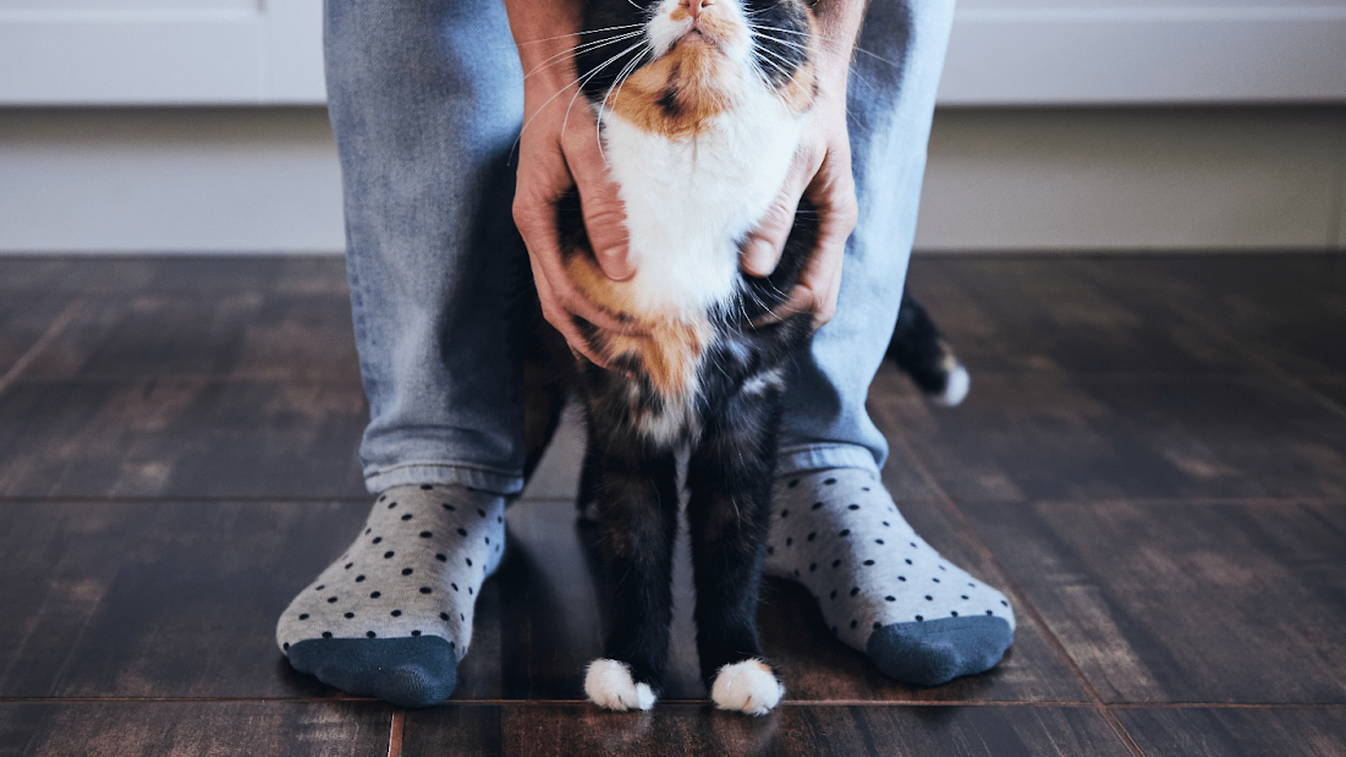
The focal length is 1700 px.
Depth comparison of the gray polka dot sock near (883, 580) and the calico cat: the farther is the gray polka dot sock.
